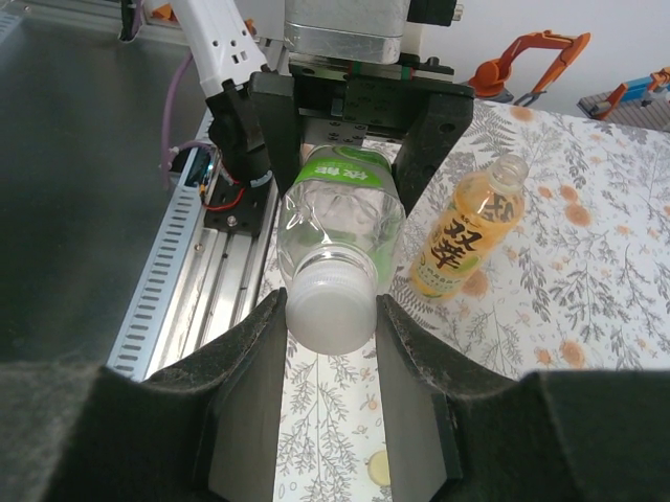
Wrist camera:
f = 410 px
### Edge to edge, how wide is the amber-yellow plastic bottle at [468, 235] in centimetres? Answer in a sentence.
To fit around the amber-yellow plastic bottle at [468, 235], the fingers should spread 5.7 centimeters.

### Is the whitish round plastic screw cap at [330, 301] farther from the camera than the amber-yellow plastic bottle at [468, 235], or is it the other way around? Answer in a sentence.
Checking the whitish round plastic screw cap at [330, 301] against the amber-yellow plastic bottle at [468, 235], the farther from the camera turns out to be the amber-yellow plastic bottle.

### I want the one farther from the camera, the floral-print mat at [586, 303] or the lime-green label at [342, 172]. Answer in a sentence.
Of the floral-print mat at [586, 303] and the lime-green label at [342, 172], the one farther from the camera is the floral-print mat.

